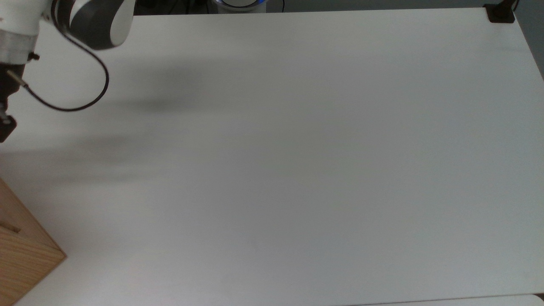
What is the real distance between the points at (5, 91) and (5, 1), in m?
0.135
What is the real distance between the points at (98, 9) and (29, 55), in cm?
12.4
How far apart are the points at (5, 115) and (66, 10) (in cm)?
18.2
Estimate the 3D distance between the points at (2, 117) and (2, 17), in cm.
14.7
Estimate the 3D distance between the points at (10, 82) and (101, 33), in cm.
15.0
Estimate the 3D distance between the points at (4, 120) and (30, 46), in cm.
11.7
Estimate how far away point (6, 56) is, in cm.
53.0
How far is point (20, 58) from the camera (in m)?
0.547
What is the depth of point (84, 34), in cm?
58.0
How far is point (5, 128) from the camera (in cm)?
56.7
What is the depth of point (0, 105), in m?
0.570
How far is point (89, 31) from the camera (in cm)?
57.3
